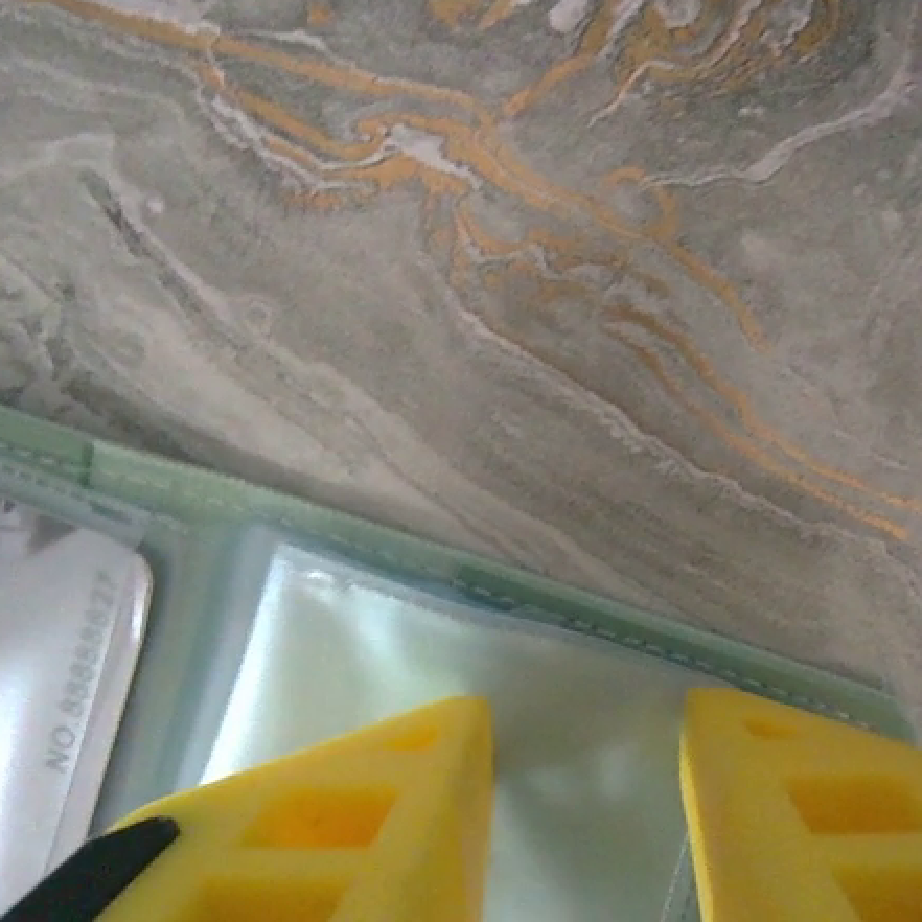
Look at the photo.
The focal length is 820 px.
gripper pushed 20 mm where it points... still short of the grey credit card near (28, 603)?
nope
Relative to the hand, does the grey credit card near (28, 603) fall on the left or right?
Should be left.
